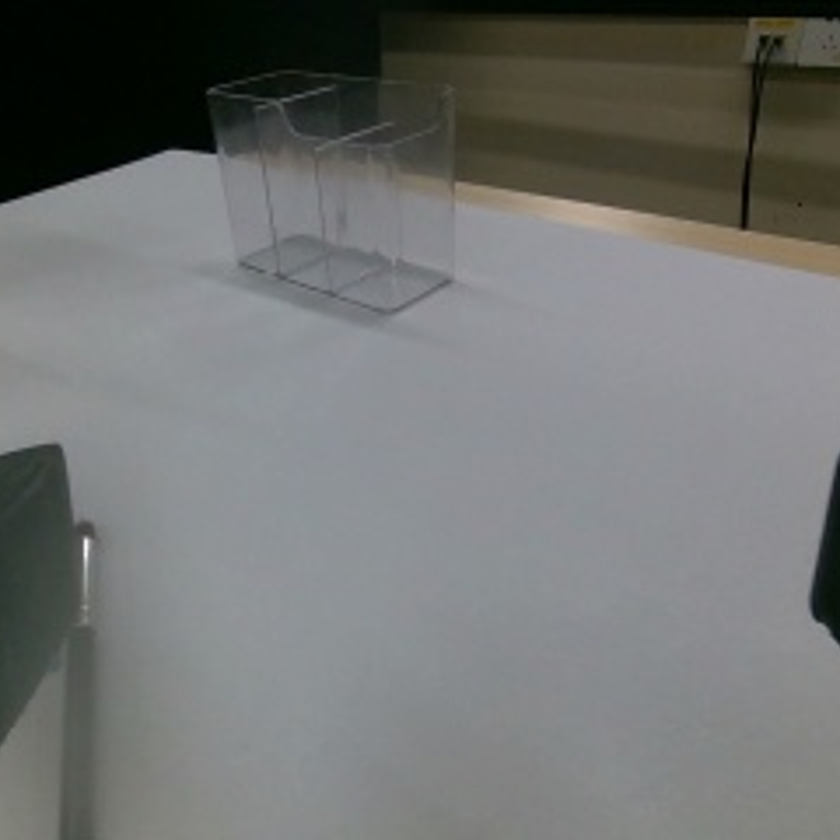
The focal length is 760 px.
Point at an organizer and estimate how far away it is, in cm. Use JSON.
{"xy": [330, 141], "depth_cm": 35.9}
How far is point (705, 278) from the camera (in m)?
0.40
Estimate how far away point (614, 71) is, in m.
1.41
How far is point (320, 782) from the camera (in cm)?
18.2
